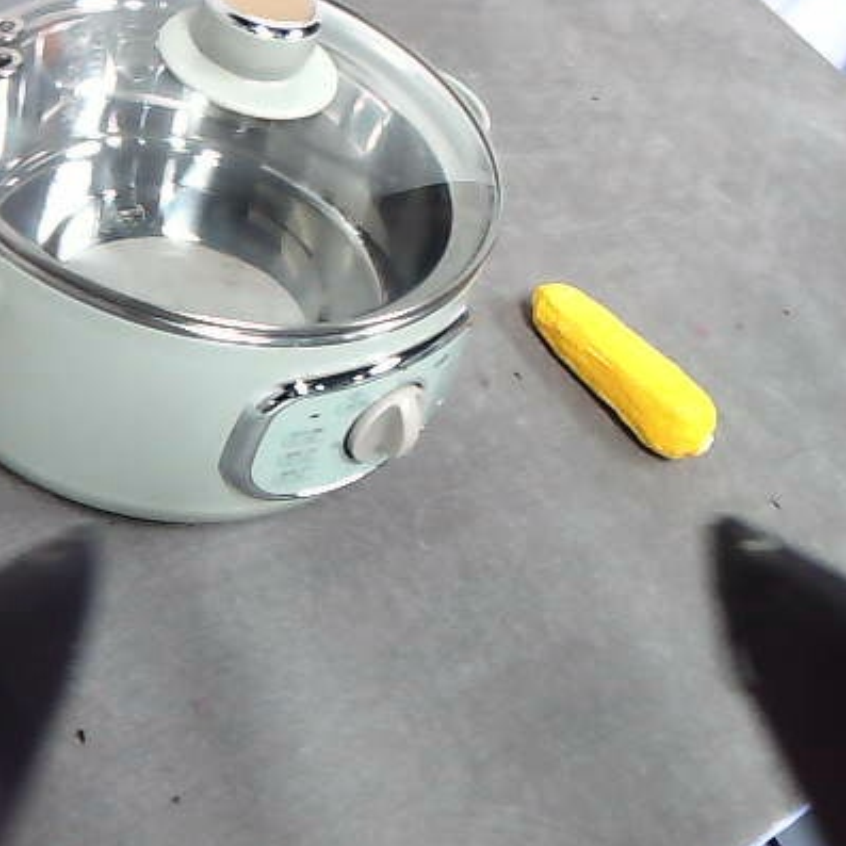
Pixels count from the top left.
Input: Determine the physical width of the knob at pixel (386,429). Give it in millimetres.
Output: 34 millimetres
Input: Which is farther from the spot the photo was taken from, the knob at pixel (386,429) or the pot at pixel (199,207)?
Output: the pot
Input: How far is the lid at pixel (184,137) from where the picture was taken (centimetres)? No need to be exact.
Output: 48 centimetres
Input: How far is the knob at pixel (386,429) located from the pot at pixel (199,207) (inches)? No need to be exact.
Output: 8 inches
